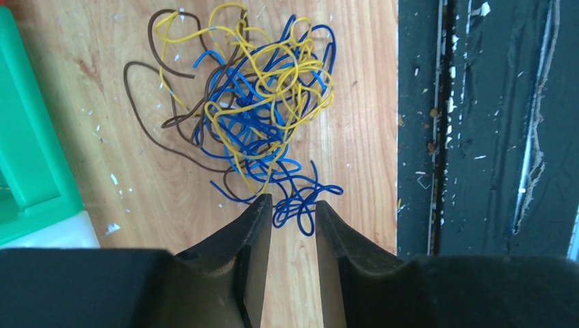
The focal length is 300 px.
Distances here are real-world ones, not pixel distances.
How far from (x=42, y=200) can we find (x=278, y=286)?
18.1cm

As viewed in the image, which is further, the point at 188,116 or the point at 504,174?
the point at 504,174

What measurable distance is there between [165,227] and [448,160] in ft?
0.75

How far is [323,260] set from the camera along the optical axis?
103mm

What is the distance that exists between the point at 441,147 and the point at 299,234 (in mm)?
132

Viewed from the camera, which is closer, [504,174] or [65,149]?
[65,149]

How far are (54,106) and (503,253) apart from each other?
37.1cm

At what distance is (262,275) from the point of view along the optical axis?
0.11m

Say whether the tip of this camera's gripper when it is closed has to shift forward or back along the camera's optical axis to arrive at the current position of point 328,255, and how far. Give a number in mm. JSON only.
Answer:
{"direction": "back", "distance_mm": 64}

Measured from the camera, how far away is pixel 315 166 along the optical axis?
22.2cm

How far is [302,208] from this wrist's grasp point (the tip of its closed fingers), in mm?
84

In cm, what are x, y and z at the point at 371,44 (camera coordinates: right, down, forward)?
(5.1, -8.2, 19.6)

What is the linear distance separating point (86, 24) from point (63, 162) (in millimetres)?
86

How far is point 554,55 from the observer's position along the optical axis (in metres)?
0.20

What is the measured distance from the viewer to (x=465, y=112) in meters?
0.22

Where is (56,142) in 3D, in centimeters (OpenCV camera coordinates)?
(-14.4, -1.5, 17.6)

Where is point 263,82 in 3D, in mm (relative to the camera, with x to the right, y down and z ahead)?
(-20, -54, 187)

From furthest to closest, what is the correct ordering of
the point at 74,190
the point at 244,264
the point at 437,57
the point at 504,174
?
1. the point at 504,174
2. the point at 437,57
3. the point at 74,190
4. the point at 244,264

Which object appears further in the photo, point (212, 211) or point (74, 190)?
point (212, 211)

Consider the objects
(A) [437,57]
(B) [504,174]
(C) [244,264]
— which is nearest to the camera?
(C) [244,264]

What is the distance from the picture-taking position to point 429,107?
22.2 centimetres

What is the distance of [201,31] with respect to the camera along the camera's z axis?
0.19 metres

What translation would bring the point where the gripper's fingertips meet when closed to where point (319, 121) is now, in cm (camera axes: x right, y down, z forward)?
(1.9, -5.1, 6.2)

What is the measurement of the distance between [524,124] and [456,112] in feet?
0.18

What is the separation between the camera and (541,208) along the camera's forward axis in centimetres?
24.4

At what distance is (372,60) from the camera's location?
0.20 m

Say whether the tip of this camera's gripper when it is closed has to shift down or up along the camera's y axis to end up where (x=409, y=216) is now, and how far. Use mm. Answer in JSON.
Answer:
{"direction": "down", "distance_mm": 25}
